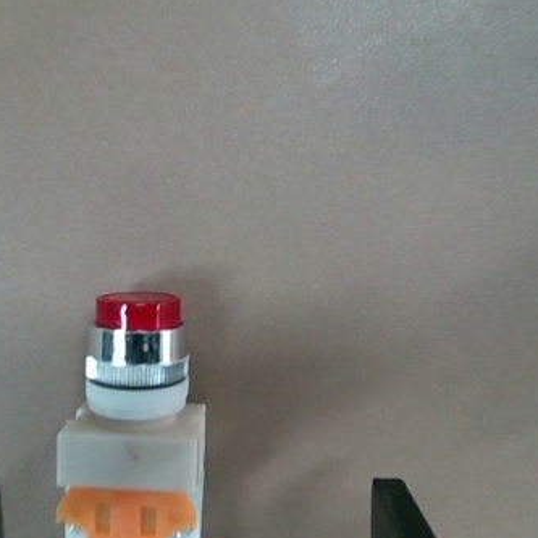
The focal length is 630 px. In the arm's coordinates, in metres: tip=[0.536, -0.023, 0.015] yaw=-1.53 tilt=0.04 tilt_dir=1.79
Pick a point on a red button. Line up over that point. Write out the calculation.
Red button: at (134, 430)
Going straight down, the gripper lands at: (190, 495)
Offset right in the picture: about -0.014 m
Offset up in the picture: about 0.017 m
Picture right, in the arm's axes = (cos(yaw), sin(yaw)) = (cos(-1.53), sin(-1.53)) = (0.041, -0.999)
Picture up, in the arm's axes = (-sin(yaw), cos(yaw)) = (0.999, 0.041)
Move = offset right * picture right + offset up * picture up = -0.014 * (0.041, -0.999) + 0.017 * (0.999, 0.041) = (0.016, 0.015) m
Goal = tip + move = (0.536, -0.023) + (0.016, 0.015) = (0.552, -0.008) m
Distance to move = sqrt(0.016^2 + 0.015^2) = 0.022 m
Lined up to begin with (within 0.02 m)? 0.022 >= 0.02, so no
